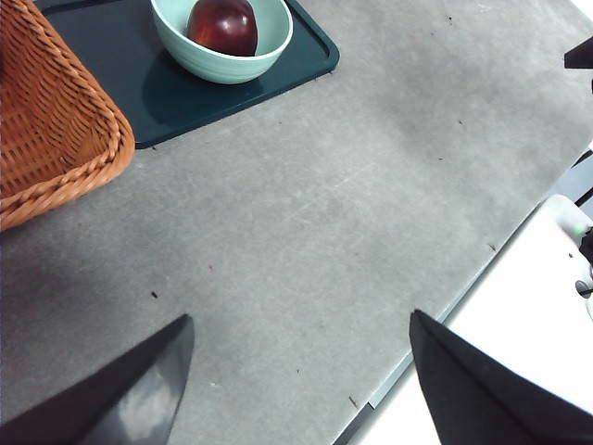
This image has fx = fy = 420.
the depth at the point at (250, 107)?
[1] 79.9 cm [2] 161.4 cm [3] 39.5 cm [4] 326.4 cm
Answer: 3
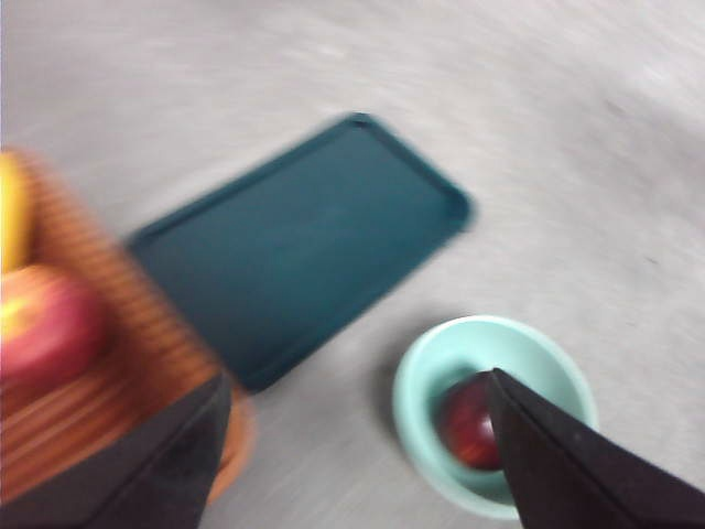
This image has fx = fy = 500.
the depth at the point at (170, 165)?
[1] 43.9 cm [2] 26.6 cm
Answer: 1
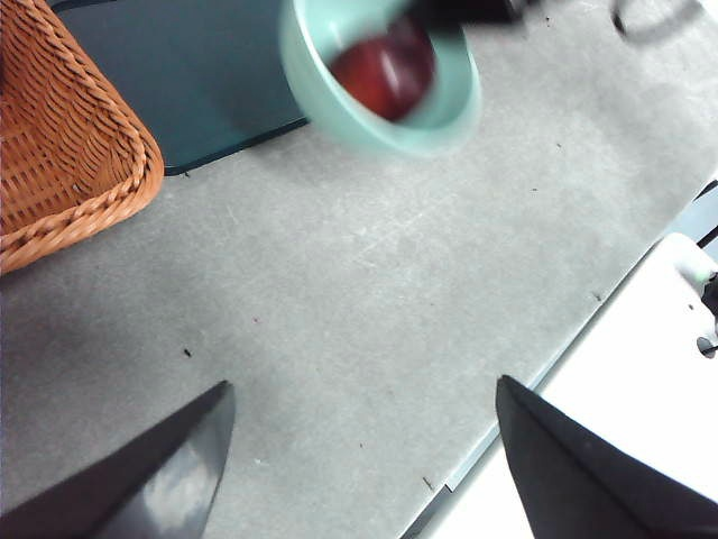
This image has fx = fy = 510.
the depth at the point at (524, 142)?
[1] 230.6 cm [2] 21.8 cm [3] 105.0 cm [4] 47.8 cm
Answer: 4
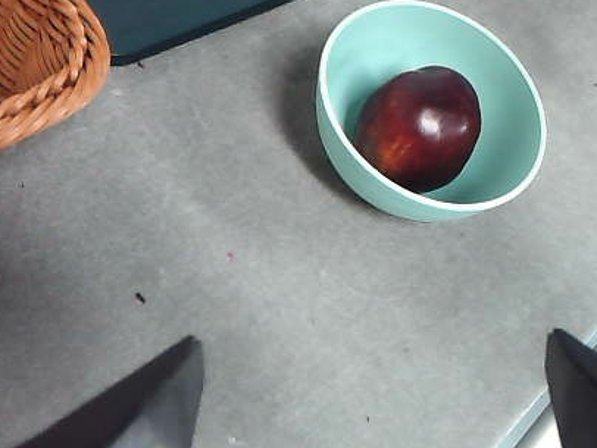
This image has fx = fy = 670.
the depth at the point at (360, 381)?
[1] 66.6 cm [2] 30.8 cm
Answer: 2
